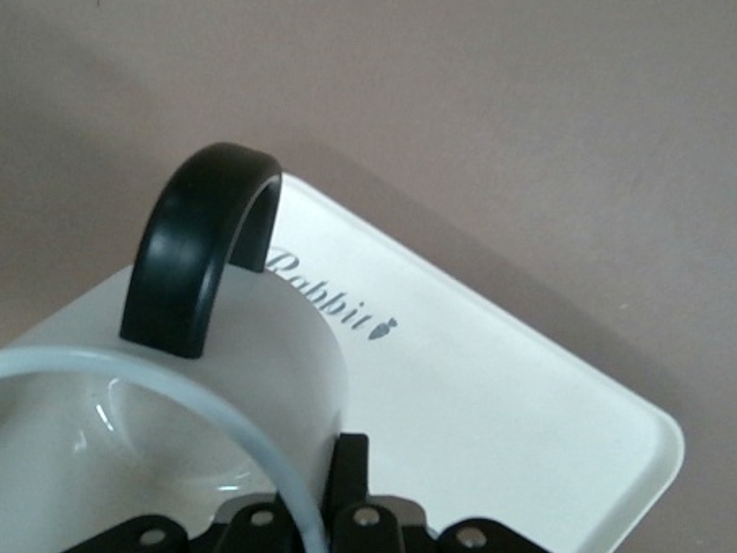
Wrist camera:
Guess how far the cup seen at (88, 461) is from the lens. [mm] Number only.
Answer:
180
The spot at (142, 38) and the cup seen at (88, 461): distance, in mm? Number only.
Answer:
190
I'd like the distance from the camera to the spot at (405, 290). [mm] Number only.
Answer:
324
How far off is the spot at (726, 275) from whoever took this picture, in mm? Number only.
Answer:
341
Depth to the spot at (726, 244), please. [mm] Number only.
Answer:
336
depth of the spot at (440, 62)
[mm] Number only.
Answer:
296
